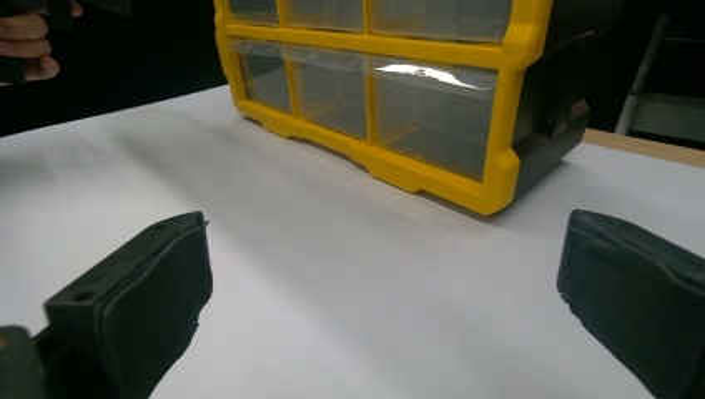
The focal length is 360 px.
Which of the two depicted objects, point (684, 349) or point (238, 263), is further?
point (238, 263)

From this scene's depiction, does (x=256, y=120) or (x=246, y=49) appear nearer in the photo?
(x=246, y=49)

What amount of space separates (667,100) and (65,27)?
5.240 feet

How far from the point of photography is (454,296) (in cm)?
21.1

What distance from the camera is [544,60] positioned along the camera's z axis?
23.2 centimetres

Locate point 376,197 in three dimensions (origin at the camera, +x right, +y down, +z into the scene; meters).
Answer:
(0.021, -0.002, 0.309)

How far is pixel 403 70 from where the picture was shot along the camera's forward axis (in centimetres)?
26.4

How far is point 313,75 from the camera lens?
1.209ft

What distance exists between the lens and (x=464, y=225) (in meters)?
0.270

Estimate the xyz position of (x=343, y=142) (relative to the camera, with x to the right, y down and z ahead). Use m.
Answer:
(-0.008, -0.056, 0.356)

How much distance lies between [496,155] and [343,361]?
0.159m

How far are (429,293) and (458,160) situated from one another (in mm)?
111

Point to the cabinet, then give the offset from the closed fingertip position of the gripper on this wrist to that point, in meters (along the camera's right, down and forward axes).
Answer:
(391, 83), offset (0.023, -0.100, 0.181)

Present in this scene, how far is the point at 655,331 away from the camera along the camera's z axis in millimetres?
64

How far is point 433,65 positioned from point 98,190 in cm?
32.1

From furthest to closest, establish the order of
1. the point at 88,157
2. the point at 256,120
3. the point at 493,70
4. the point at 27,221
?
1. the point at 256,120
2. the point at 88,157
3. the point at 27,221
4. the point at 493,70

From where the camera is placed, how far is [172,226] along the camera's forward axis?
0.267ft

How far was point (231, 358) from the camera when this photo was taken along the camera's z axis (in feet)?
0.601
